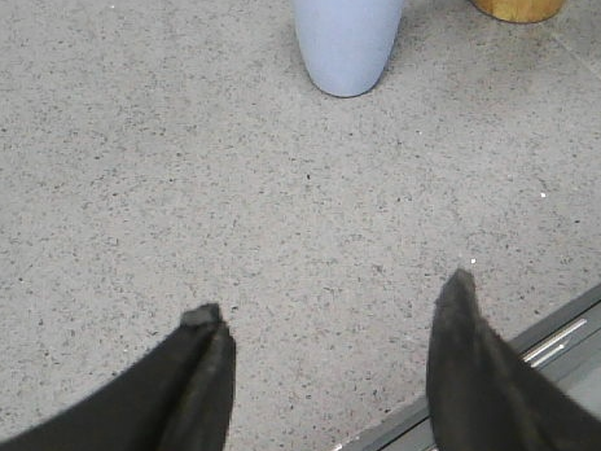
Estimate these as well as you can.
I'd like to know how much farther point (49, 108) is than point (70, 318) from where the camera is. 0.084m
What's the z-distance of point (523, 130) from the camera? 0.437m
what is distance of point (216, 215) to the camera 0.411m
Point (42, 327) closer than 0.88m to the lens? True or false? true
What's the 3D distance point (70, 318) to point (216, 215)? 0.103m
